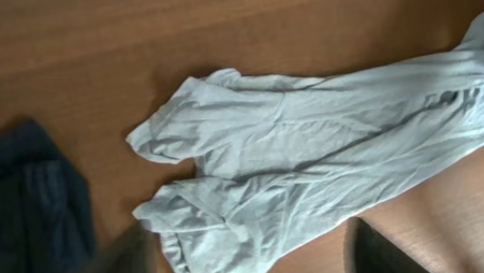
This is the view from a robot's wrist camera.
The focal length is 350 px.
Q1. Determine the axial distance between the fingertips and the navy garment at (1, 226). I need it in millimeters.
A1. The navy garment at (1, 226): 207 mm.

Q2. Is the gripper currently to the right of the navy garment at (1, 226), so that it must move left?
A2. yes

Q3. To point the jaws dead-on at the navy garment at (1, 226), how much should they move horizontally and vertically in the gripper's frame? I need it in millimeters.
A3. Move 269 mm to the left and 199 mm down.

